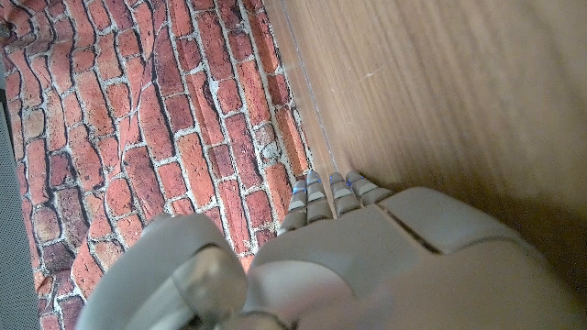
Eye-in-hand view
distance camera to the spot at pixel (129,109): 60.6 centimeters
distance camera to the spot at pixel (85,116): 59.4 centimeters
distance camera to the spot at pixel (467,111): 6.7 centimeters
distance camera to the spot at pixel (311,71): 26.9 centimeters
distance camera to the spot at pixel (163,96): 54.3 centimeters
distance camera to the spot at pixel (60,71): 60.9 centimeters
